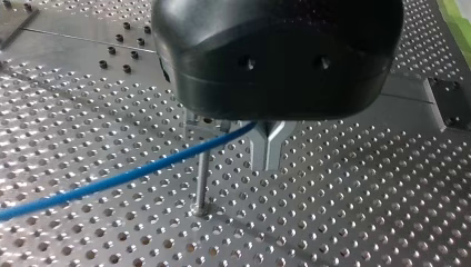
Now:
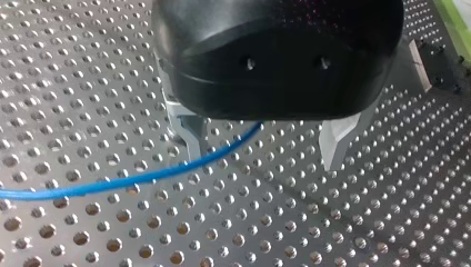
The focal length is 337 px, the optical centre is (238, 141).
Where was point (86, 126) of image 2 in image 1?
[125, 212]
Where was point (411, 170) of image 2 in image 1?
[424, 220]
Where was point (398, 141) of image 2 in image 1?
[410, 191]
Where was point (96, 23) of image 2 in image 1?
[130, 115]
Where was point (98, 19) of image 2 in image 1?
[131, 111]
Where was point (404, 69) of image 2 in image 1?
[417, 111]
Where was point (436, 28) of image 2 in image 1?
[451, 59]
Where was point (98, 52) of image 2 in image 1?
[133, 142]
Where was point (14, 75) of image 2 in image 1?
[69, 173]
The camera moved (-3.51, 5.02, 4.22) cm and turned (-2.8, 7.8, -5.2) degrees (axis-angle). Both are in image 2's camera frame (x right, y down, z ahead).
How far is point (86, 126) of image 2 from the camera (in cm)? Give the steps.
Match in image 1: (125, 212)
Lens distortion: small
Without the rotation = (125, 212) rotated by (2.8, -7.8, 5.2) degrees = (67, 185)
Shift in y = 185 − 126 = 59 px
Pixels from centre = 185 − 141 = 44 px
Depth = (focal length × move down − pixels from centre × move ahead) / shift = (337 × 5.02 − 44 × 4.22) / 59 = (1691.74 − 185.68) / 59 = 1506.06 / 59 = 25.5 cm
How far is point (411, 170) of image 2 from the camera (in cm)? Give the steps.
Match in image 1: (424, 220)
Lens distortion: small
Without the rotation = (424, 220) rotated by (2.8, -7.8, 5.2) degrees = (360, 212)
Shift in x = 360 − 411 = -51 px
Pixels from centre = 360 − 238 = 122 px
Depth = (focal length × move right − pixels from centre × move ahead) / shift = (337 × (-3.51) − 122 × 4.22) / (-51) = (-1182.87 − 514.84) / (-51) = -1697.71 / (-51) = 33.3 cm
